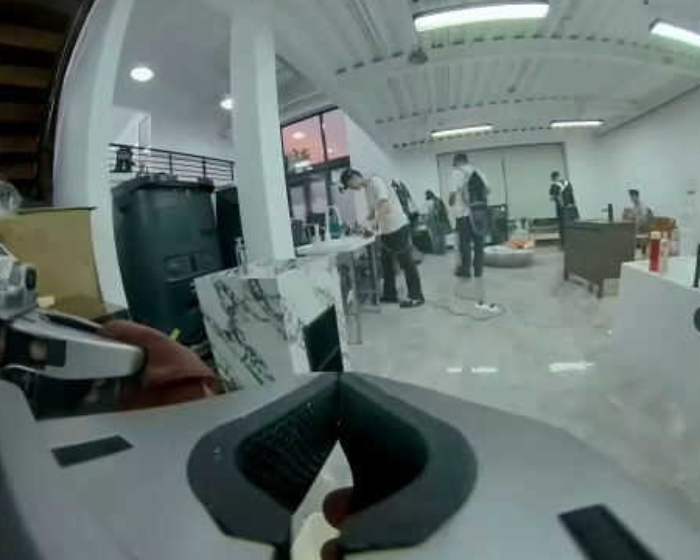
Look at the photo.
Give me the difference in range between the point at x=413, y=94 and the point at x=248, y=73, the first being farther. Approx. 6.3 feet
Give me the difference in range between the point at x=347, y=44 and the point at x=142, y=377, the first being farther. Approx. 5.5 feet
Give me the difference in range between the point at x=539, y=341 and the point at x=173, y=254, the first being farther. Approx. 1.3 feet
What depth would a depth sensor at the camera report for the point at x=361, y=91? Approx. 9.4 feet
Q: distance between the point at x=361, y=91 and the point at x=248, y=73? Approx. 8.0 feet
